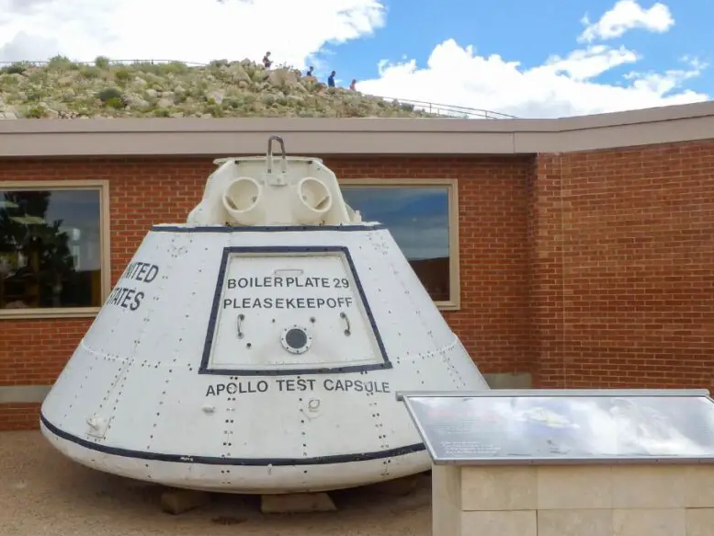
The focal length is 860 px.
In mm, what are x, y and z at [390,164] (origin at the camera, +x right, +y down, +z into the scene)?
(335, -1054, 8795)

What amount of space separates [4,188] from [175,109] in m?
27.3

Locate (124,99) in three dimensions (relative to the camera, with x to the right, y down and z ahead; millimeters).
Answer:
(-9857, -7131, 36399)

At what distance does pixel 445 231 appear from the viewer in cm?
899

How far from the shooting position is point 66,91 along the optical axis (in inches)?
1512

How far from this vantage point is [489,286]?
8.98 meters

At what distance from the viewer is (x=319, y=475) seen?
496cm

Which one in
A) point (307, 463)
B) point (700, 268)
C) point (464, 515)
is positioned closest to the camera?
point (464, 515)

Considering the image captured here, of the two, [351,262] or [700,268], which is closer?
[351,262]

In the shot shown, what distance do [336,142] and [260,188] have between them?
269 centimetres

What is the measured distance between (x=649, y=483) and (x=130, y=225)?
592 cm

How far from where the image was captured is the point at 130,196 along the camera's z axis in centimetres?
851

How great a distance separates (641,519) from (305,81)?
43.5 metres

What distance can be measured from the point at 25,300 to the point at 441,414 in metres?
5.67

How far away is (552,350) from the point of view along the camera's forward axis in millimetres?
8712

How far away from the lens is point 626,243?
8450mm

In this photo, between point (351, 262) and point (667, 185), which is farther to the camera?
point (667, 185)

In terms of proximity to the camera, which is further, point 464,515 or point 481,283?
point 481,283

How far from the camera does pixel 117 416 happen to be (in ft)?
17.2

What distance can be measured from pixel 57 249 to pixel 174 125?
1.78m

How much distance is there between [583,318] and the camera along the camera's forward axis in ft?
28.2

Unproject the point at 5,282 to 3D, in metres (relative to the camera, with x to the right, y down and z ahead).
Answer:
(-3.53, 0.15, 8.55)

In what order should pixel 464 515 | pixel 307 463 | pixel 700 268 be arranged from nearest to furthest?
pixel 464 515
pixel 307 463
pixel 700 268
